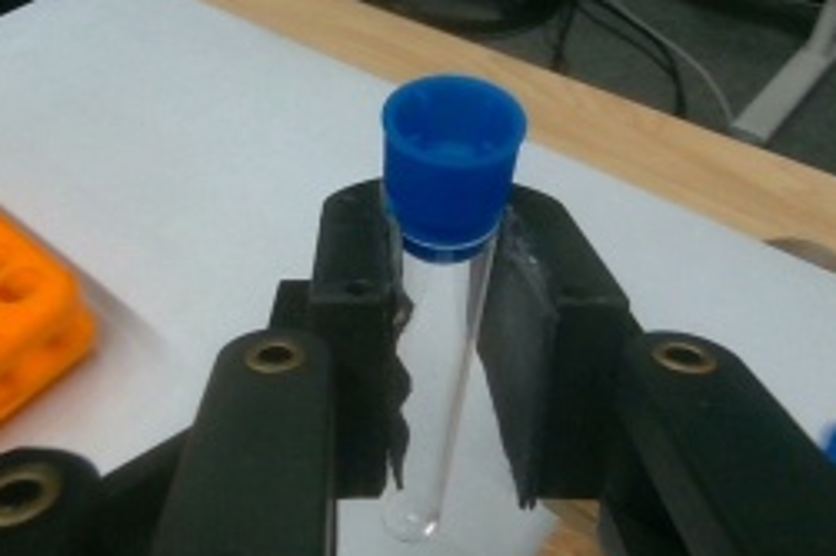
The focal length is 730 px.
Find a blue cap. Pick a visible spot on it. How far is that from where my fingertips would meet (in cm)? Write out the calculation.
Where the fingertips would meet: pixel (422, 248), depth ≈ 11.2 cm
Blue cap: pixel (451, 118), depth ≈ 8.0 cm
Ahead = object depth - fingertip depth = 8.0 - 11.2 = -3.2 cm
Right of the fingertips ≈ 0.1 cm
Down from the fingertips ≈ -1.6 cm
Distance = sqrt(ahead^2 + right^2 + down^2) = sqrt((-3.2)^2 + 0.1^2 + (-1.6)^2) = 3.6 cm
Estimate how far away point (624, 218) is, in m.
0.361
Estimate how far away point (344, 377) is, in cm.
7.6
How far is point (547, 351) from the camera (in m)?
0.074
